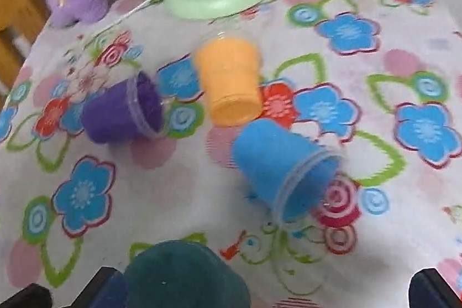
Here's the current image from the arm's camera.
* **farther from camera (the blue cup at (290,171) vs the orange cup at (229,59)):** orange cup
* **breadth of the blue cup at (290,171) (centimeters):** 6
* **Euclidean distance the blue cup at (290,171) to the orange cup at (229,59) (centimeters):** 14
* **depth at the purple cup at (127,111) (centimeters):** 30
